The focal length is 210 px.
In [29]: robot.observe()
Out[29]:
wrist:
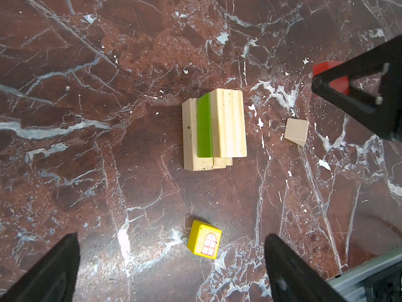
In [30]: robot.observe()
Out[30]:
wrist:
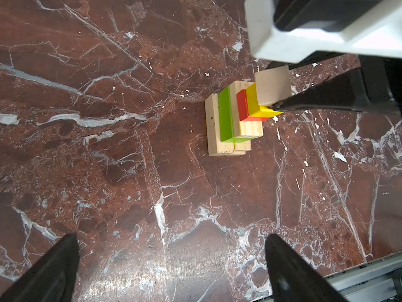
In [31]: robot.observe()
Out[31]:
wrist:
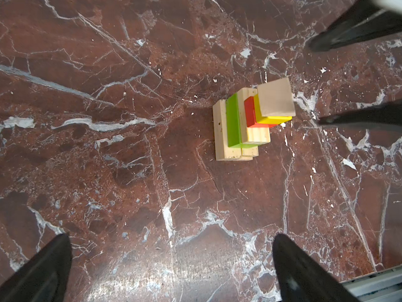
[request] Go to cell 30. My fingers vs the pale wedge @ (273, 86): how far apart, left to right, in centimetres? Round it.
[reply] 9 to the right
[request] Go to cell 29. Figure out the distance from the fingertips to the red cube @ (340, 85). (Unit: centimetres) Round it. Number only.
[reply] 22
